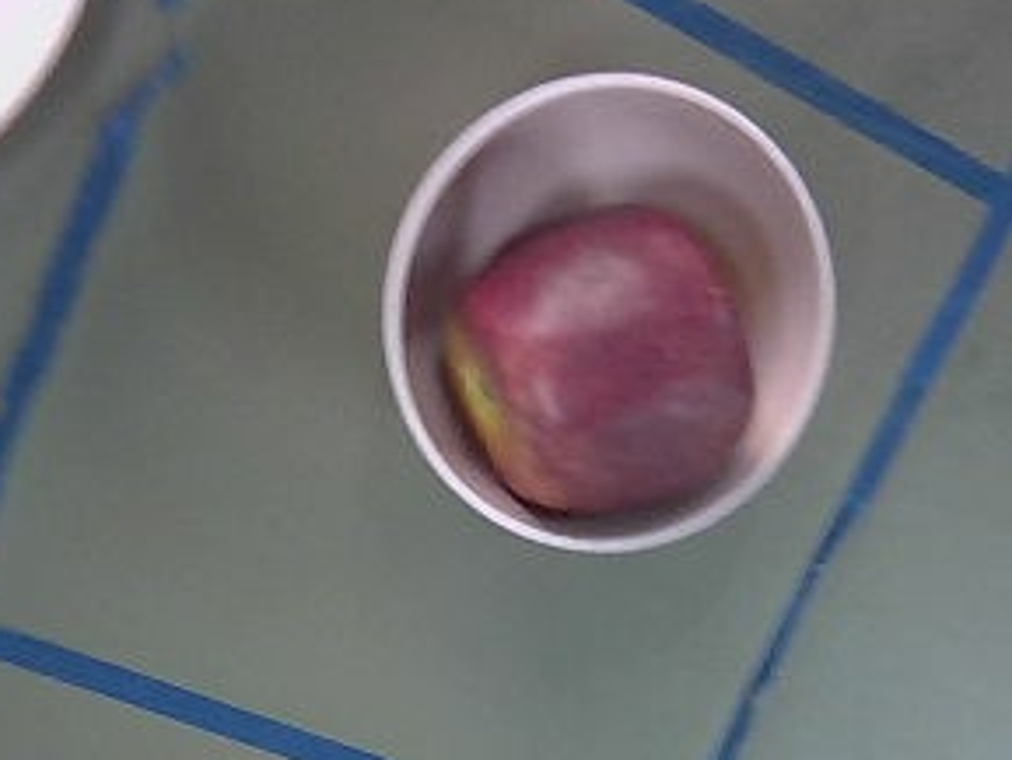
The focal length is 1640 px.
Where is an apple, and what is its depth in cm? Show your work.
Position in the image: (600, 362)
Opposite edges: (456, 399), (742, 328)
Span in pixels = sqrt((742 - 456)^2 + (399 - 328)^2) = 295 px
Physical span ≈ 7.6 cm
Distance = focal length * physical span / span in pixels = 1640 * 7.6 / 295 = 42.3 cm
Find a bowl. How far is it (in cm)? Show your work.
Position in the image: (600, 138)
Opposite edges: (609, 75), (609, 551)
Span in pixels = 551 - 75 = 476 px
Physical span ≈ 12.6 cm
Distance = focal length * physical span / span in pixels = 1640 * 12.6 / 476 = 43.4 cm
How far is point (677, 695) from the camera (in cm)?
53.3
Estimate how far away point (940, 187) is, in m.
0.49
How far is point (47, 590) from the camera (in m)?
0.46
